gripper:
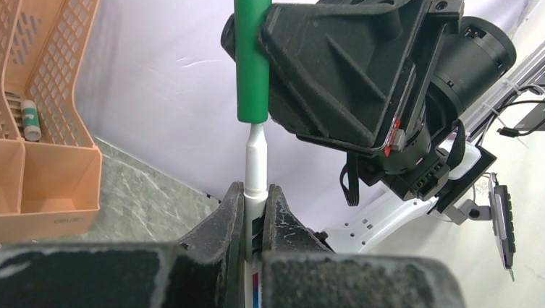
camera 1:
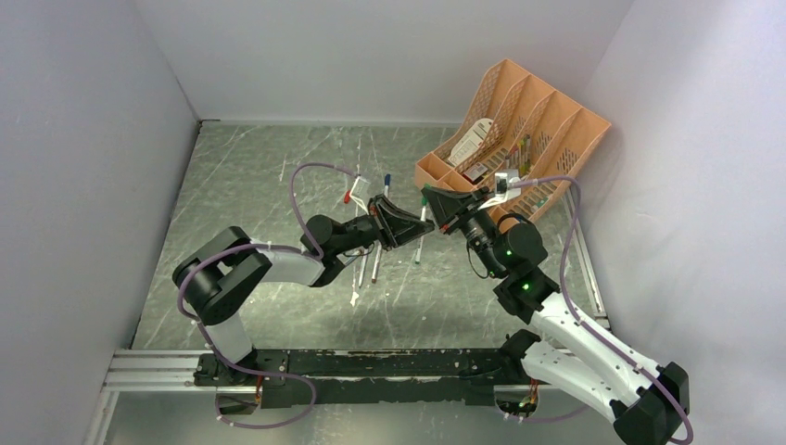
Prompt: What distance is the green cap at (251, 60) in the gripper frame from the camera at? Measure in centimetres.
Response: 10.2cm.

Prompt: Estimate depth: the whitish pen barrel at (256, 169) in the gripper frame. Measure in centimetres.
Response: 11.5cm.

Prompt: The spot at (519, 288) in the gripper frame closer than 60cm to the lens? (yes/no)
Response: No.

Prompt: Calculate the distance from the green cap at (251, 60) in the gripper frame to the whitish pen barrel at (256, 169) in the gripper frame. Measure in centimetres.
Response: 3.9cm.

